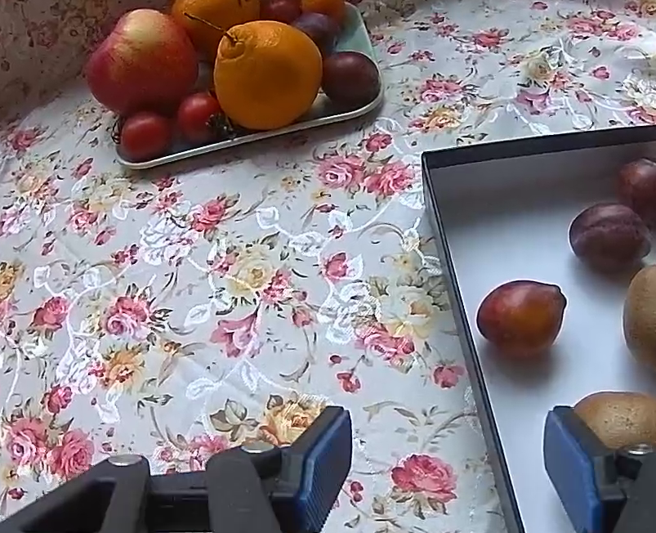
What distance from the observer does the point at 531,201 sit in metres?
0.317

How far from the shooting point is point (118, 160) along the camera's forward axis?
40.0cm

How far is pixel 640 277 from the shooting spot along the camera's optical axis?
24.6 cm

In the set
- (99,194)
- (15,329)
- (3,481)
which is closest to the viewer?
(3,481)

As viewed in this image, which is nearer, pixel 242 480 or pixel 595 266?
pixel 242 480

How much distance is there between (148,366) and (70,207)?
143 millimetres

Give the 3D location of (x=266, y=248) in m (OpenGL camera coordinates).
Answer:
(-0.034, 0.010, -0.333)

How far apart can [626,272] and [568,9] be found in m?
0.265

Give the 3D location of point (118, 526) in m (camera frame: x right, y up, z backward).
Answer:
(-0.031, -0.036, -0.078)

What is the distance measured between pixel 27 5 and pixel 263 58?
23.2cm

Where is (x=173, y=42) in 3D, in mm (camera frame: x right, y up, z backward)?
(-104, 142, -369)

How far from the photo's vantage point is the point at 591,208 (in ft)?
0.927

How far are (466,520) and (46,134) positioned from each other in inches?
15.66

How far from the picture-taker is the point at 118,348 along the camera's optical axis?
31.1 cm

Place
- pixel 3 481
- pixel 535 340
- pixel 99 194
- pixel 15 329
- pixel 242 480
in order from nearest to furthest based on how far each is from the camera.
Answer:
1. pixel 242 480
2. pixel 535 340
3. pixel 3 481
4. pixel 15 329
5. pixel 99 194

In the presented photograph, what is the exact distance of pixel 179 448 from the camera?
274 mm

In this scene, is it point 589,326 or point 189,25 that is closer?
point 589,326

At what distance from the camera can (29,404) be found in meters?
0.299

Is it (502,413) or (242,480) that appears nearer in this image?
(242,480)

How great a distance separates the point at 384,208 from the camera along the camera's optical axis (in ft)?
1.100

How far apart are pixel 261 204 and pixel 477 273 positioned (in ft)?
0.430

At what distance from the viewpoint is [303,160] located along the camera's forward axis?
369mm

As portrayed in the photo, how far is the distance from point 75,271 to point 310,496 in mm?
287
